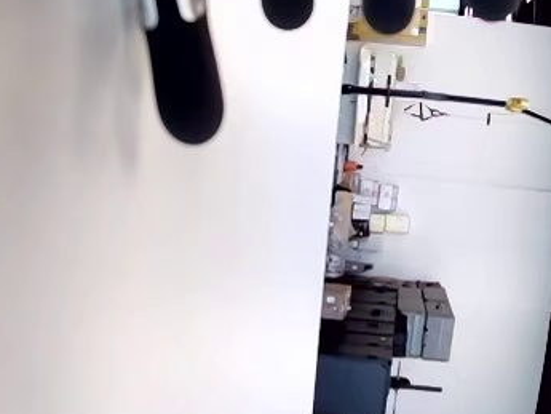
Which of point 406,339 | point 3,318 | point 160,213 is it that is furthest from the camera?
point 406,339

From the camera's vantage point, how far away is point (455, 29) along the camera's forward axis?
3721 millimetres

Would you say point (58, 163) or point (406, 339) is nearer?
point (58, 163)

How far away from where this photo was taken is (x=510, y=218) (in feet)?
12.506

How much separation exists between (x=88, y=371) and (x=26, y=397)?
2.7 cm

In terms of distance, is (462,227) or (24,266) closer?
(24,266)

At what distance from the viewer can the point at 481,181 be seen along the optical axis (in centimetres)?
381.8

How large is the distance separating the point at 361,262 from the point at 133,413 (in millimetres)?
3901

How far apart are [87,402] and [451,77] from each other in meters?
3.889

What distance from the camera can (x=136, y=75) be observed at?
0.141m

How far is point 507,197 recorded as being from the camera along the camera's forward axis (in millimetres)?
3799

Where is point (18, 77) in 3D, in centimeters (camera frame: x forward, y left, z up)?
(9.7, 4.1, 2.0)

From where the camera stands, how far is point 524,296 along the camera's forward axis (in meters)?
3.843

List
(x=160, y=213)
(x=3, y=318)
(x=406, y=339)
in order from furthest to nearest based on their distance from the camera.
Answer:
(x=406, y=339) → (x=160, y=213) → (x=3, y=318)

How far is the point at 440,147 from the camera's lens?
384.8 cm

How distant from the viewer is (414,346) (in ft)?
11.812

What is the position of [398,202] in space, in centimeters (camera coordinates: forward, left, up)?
(390.6, -72.3, 2.9)

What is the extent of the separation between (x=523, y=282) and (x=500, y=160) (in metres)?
0.756

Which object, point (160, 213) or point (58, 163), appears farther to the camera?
point (160, 213)

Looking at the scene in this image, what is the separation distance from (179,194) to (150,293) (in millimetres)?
29

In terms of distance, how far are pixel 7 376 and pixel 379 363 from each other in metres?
3.347

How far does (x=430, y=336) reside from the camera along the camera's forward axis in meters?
3.592

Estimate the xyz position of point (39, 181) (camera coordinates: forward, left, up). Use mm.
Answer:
(109, 41, 4)
